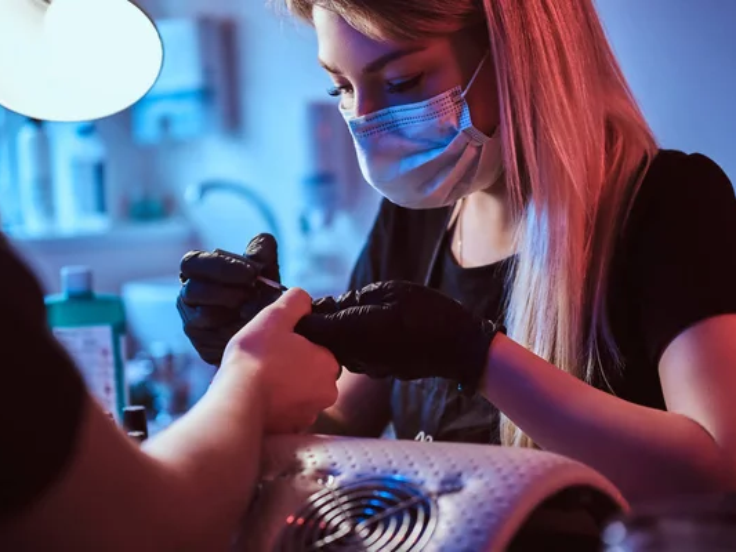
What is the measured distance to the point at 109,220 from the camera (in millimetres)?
3164

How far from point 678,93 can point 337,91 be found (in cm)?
79

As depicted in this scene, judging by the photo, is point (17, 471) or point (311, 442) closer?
point (17, 471)

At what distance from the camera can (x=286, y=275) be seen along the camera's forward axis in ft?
9.99

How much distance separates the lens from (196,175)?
3.36m

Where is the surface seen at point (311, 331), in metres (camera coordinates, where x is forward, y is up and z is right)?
(0.90, -0.06, -0.06)

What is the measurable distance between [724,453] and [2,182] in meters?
2.65

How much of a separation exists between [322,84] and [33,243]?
3.43 ft

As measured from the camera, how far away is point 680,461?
0.89m

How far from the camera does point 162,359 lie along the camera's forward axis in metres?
2.10

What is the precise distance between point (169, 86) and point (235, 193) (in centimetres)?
44

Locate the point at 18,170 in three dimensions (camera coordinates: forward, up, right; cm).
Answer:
(308, 36, -120)

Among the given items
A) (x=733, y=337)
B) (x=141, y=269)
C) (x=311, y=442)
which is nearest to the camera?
(x=311, y=442)

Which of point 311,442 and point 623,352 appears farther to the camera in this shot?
point 623,352

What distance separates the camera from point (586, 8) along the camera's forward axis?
1.13 meters

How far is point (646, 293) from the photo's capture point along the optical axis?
3.40 feet

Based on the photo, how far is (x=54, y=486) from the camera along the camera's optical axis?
1.54 ft

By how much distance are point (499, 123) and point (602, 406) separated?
1.35ft

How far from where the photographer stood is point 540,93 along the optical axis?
1081mm

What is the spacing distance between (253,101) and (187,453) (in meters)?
2.67

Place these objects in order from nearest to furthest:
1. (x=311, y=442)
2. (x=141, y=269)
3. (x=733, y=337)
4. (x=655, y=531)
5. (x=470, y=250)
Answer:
(x=655, y=531), (x=311, y=442), (x=733, y=337), (x=470, y=250), (x=141, y=269)

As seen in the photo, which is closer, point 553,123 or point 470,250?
point 553,123

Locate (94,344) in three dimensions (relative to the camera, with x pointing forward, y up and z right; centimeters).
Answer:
(133, -10, -40)
